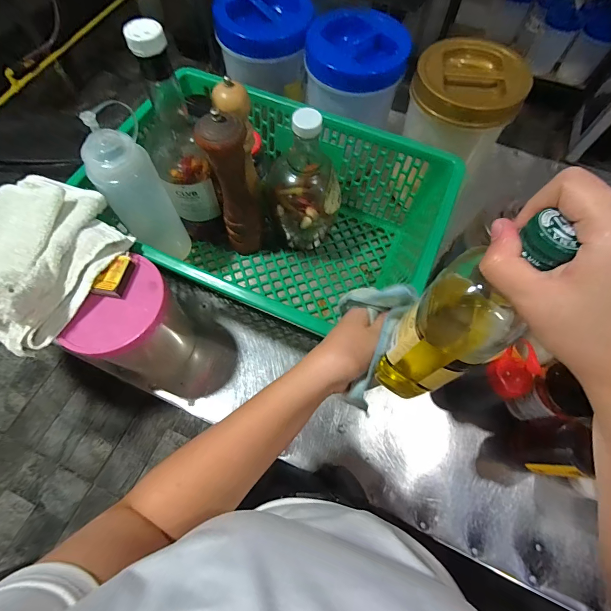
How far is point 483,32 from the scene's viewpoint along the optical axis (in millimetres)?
2007

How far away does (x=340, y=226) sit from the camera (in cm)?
66.9

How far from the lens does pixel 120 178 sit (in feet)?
1.49

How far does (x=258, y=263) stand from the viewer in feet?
2.06

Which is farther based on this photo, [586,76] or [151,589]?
[586,76]

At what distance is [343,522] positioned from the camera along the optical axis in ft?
0.93

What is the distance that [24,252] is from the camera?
38.6 cm

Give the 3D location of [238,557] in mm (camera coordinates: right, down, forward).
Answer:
(-38, 144, 188)

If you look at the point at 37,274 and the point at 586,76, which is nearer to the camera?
the point at 37,274

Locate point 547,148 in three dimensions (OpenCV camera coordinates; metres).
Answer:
(1.467, -0.955, 2.009)

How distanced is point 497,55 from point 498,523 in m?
0.68

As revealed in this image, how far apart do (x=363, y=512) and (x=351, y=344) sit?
156mm

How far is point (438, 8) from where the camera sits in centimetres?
196.9

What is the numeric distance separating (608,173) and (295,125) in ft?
7.12

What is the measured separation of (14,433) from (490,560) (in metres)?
1.60

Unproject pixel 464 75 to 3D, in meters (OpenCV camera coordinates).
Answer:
(0.237, -0.344, 0.494)

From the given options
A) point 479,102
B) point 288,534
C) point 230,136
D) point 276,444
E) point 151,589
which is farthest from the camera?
point 479,102

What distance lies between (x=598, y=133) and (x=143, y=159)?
2.13 metres

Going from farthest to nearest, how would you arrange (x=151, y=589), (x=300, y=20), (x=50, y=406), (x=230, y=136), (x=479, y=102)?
1. (x=50, y=406)
2. (x=300, y=20)
3. (x=479, y=102)
4. (x=230, y=136)
5. (x=151, y=589)

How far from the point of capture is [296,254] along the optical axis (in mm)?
640

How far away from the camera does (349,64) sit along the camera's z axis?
53.5cm

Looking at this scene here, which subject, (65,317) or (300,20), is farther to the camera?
(300,20)

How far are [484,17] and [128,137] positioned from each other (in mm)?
2539
